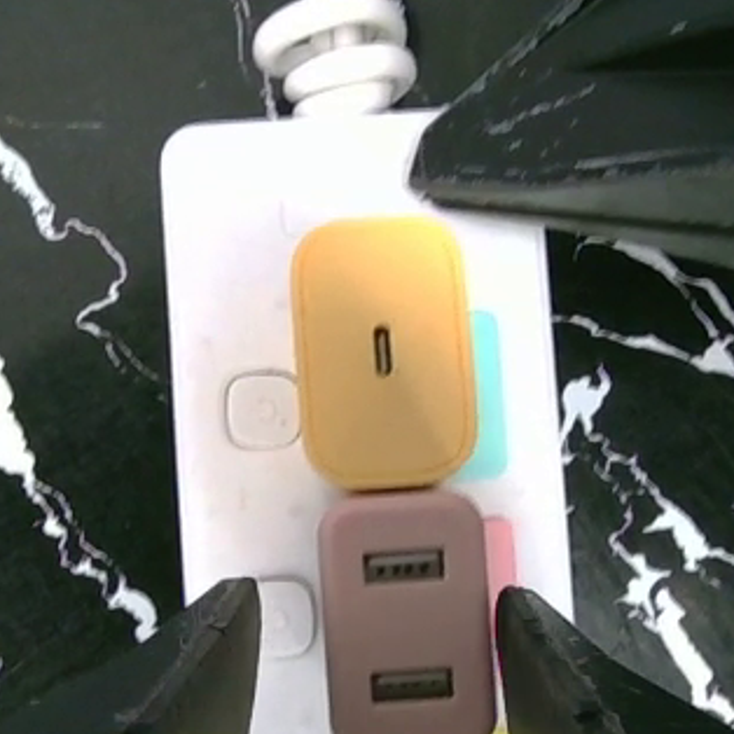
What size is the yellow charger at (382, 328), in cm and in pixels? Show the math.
Real size ≈ 4.2 cm
Edge pixels: (374, 220), (394, 488)
Size in the image = √((394 − 374)² + (488 − 220)²) = 269 px
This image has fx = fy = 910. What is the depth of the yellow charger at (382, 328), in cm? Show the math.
Distance from the camera = focal length × real size ÷ size in the image = 910 × 4.2 ÷ 269 = 14.2 cm
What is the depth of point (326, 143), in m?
0.186
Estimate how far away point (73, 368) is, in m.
0.214
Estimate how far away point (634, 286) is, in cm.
21.6
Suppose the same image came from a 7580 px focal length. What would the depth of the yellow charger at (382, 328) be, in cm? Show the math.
Distance from the camera = focal length × real size ÷ size in the image = 7580 × 4.2 ÷ 269 = 118.3 cm
